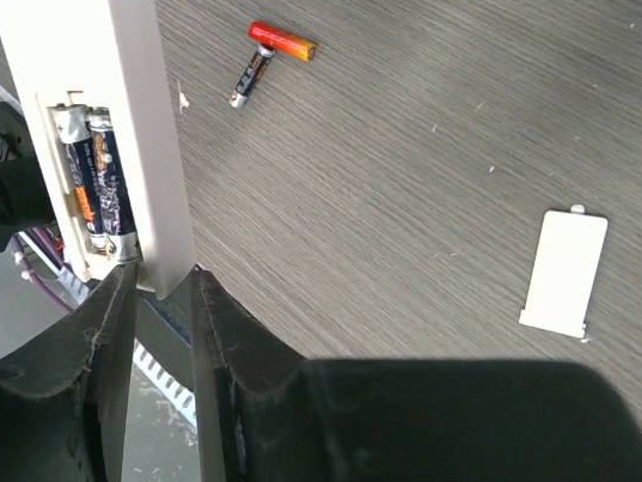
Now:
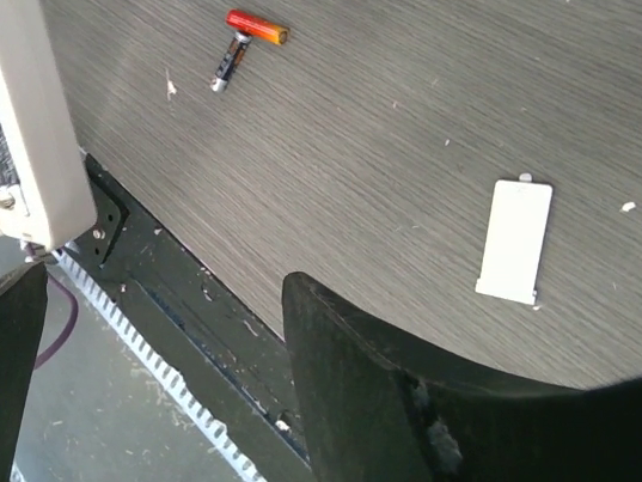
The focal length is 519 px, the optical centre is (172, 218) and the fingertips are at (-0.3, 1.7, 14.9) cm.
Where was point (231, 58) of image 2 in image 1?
[253, 72]
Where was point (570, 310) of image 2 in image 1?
[621, 344]
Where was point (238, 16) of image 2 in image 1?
[261, 29]
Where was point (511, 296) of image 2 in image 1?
[557, 328]
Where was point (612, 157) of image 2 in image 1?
out of view
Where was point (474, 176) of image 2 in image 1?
[520, 205]
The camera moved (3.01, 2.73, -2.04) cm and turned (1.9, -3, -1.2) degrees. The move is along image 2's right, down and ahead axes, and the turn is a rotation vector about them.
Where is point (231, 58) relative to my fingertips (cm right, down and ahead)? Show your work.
In image 1: (253, 72)
Lens distortion: small
Corrected for the turn = (253, 72) rotated by (-1.9, 3, 1.2) degrees = (283, 91)
Disparity in x = 283 - 231 = 52 px
Pixels from centre = 283 - 172 = 111 px
Depth = (focal length * move right - pixels from centre * move ahead) / disparity = (519 * 3.01 - 111 * (-2.04)) / 52 = (1562.19 - (-226.44)) / 52 = 1788.63 / 52 = 34.4 cm
Right of the camera = (x - centre x) * depth / focal length = (231 - 172) * 34.4 / 519 = 3.9 cm
Down from the camera = (y - centre y) * depth / focal length = (58 - 218) * 34.4 / 519 = -10.6 cm
From the fingertips = (right, down, depth) - fingertips = (3.9, -10.6, 34.4) - (-0.3, 1.7, 14.9) = (4.2, -12.3, 19.5) cm
Between the fingers? no
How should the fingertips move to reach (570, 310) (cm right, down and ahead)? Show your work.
In image 1: (621, 344)
Lens distortion: small
Corrected for the turn = (621, 344) rotated by (-1.9, 3, 1.2) degrees = (672, 379)
Disparity in x = 672 - 570 = 102 px
Pixels from centre = 672 - 172 = 500 px
Depth = (focal length * move right - pixels from centre * move ahead) / disparity = (519 * 3.01 - 500 * (-2.04)) / 102 = (1562.19 - (-1020)) / 102 = 2582.19 / 102 = 25.3 cm
Right of the camera ≈ 19.7 cm
Down from the camera ≈ 4.6 cm
From the fingertips = (right, down, depth) - fingertips = (19.7, 4.6, 25.3) - (-0.3, 1.7, 14.9) = (20.0, 2.9, 10.4) cm
Between the fingers? no
